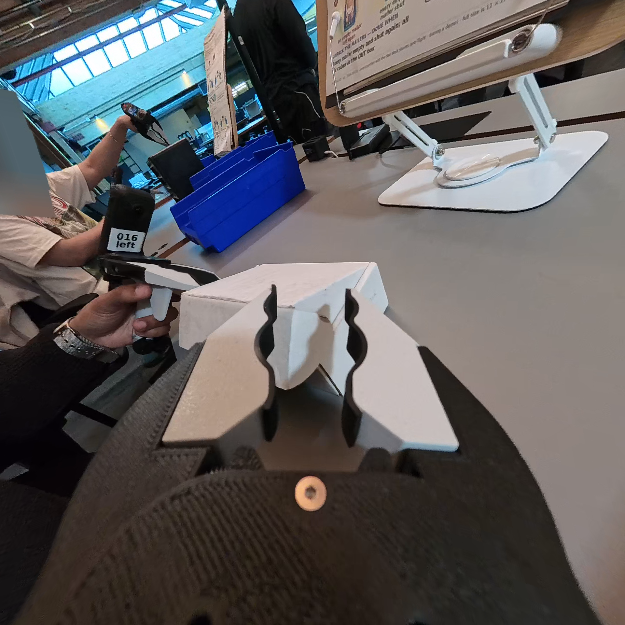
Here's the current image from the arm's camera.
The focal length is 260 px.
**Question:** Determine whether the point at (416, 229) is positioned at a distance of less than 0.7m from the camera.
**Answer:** yes

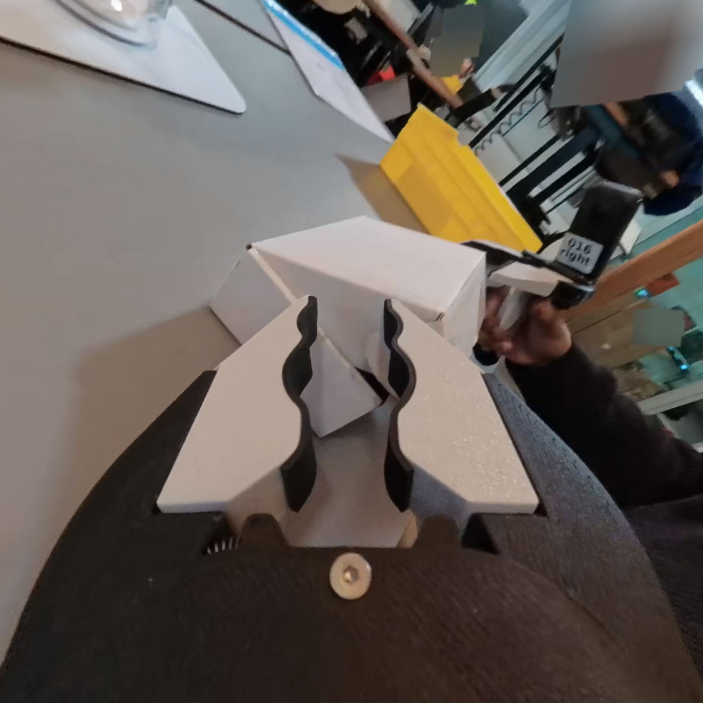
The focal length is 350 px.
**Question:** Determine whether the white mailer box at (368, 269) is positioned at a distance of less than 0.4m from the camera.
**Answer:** yes

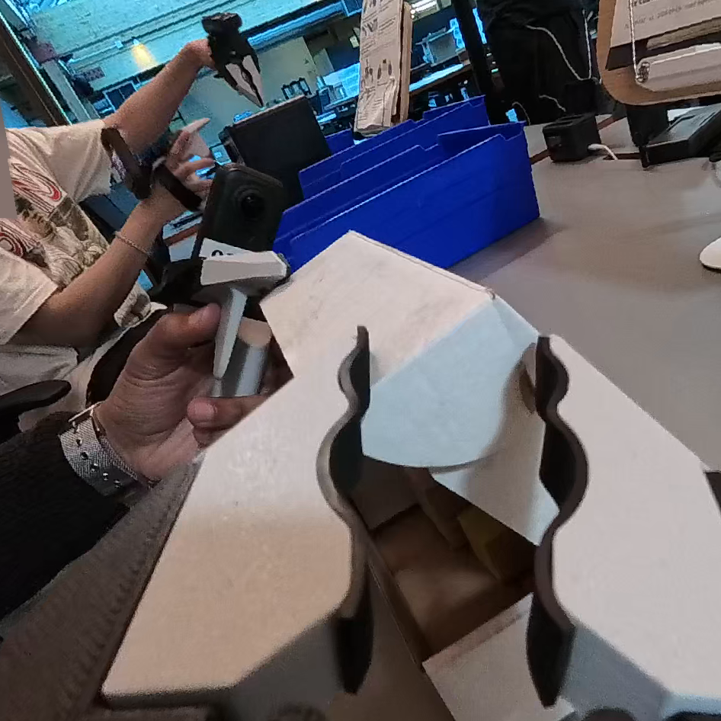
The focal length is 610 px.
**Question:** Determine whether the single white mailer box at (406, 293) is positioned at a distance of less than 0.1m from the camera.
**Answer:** no

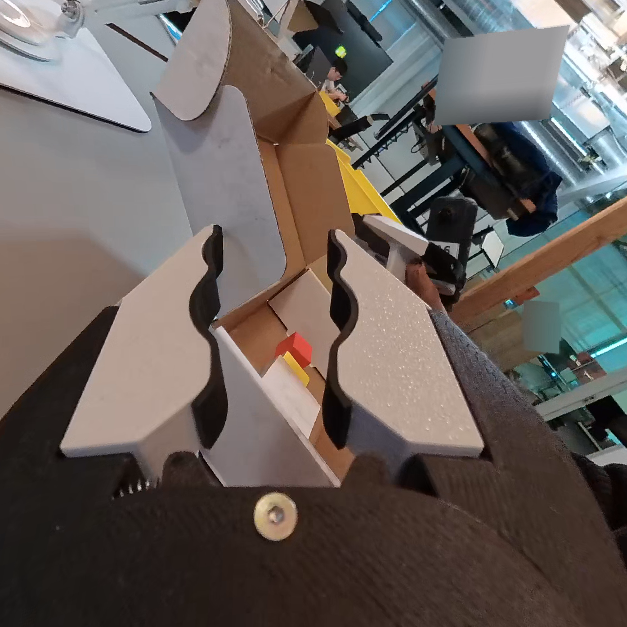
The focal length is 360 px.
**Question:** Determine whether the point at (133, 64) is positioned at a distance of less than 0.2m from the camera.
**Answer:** no

